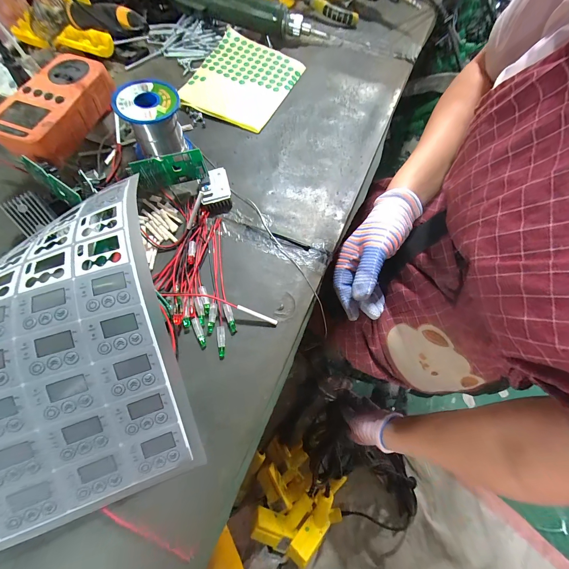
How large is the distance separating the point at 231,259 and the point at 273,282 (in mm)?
51

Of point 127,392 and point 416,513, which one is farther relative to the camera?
point 416,513

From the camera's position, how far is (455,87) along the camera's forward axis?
32.5 cm

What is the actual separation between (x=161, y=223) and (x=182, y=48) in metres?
0.327

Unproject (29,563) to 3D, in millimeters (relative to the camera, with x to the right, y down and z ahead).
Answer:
(-183, 201, 190)

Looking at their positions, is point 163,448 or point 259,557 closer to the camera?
point 163,448

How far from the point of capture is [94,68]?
28.9 centimetres

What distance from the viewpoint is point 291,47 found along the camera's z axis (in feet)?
1.399

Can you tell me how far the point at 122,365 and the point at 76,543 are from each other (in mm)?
138

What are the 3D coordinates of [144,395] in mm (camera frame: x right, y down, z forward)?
(-105, 83, 198)

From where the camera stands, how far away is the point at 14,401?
0.176m

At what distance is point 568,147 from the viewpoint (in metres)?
0.163

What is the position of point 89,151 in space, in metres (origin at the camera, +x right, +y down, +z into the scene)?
(-0.244, -0.166, 0.330)

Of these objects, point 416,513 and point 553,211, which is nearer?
point 553,211

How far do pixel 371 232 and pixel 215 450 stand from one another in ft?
0.837

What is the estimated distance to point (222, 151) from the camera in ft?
1.103

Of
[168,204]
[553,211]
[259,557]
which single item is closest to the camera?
[553,211]

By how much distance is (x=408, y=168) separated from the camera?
310 millimetres

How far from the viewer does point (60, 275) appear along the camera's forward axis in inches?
7.74

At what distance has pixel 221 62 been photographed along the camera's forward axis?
1.254 ft

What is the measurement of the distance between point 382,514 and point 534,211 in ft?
3.181

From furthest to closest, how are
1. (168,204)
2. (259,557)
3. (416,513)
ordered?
(416,513) > (259,557) > (168,204)

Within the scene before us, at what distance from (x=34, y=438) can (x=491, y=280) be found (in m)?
0.342
